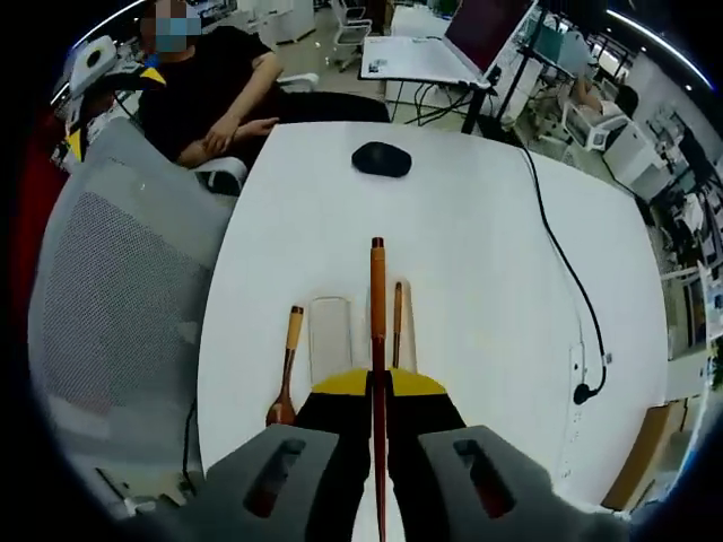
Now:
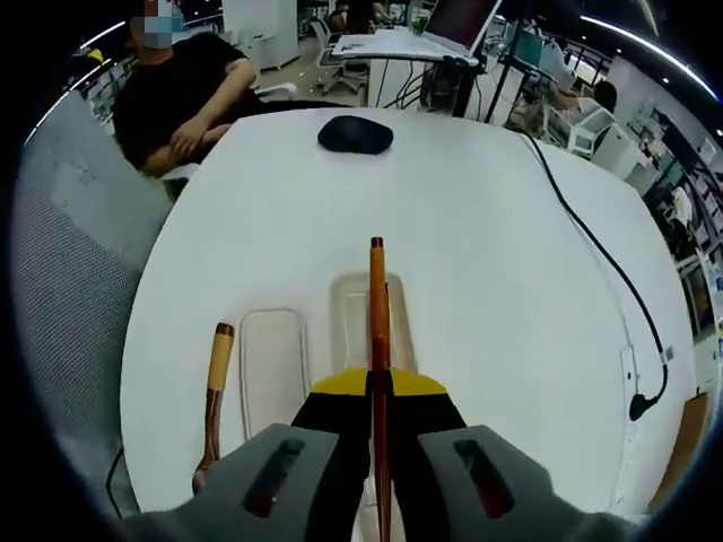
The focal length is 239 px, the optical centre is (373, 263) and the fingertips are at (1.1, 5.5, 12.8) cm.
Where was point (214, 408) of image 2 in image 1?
[290, 363]
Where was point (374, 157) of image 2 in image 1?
[396, 179]
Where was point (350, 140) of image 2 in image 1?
[378, 164]
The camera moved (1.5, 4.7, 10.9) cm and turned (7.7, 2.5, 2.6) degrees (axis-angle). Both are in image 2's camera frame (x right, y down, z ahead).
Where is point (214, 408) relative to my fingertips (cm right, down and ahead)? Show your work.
In image 1: (290, 363)
Lens distortion: too large to triangulate
Depth ≈ 12.3 cm
Right of the camera ≈ -11.8 cm
Down from the camera ≈ 10.8 cm
From the fingertips = (right, down, depth) - fingertips = (-11.8, 10.8, 12.3) - (1.1, 5.5, 12.8) = (-12.9, 5.3, -0.5) cm
Between the fingers? no
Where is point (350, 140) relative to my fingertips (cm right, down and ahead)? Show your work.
In image 1: (378, 164)
Lens distortion: too large to triangulate
Depth ≈ 27.2 cm
Right of the camera ≈ -2.9 cm
Down from the camera ≈ -15.5 cm
From the fingertips = (right, down, depth) - fingertips = (-2.9, -15.5, 27.2) - (1.1, 5.5, 12.8) = (-4.0, -21.0, 14.4) cm
Between the fingers? no
